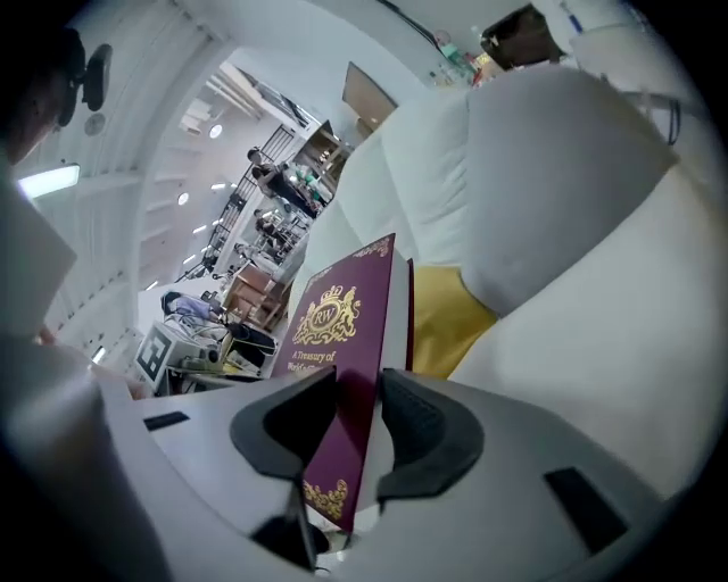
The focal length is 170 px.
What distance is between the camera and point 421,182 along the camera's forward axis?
0.289 metres

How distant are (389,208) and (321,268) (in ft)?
0.953

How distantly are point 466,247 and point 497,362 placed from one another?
0.650 feet

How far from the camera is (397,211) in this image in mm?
375

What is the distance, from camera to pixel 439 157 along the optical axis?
0.775 ft

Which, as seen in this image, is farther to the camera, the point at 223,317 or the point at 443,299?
the point at 223,317

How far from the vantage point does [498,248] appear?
0.639 ft

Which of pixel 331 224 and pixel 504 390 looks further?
pixel 331 224

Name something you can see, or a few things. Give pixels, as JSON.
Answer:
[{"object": "ceiling lamp", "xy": [40, 179]}]

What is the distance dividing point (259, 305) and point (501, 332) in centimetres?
227.0

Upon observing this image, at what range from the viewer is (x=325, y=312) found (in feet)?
0.453

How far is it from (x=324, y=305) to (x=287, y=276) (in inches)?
90.76

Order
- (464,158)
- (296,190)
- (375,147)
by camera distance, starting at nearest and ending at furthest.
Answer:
(464,158) < (375,147) < (296,190)

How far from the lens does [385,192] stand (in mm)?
376

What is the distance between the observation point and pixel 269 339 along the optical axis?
1.588 metres

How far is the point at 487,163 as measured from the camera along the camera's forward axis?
0.571ft

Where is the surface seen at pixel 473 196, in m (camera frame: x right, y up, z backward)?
(0.174, 0.143, -0.219)

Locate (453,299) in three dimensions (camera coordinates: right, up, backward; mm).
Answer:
(162, -19, -281)
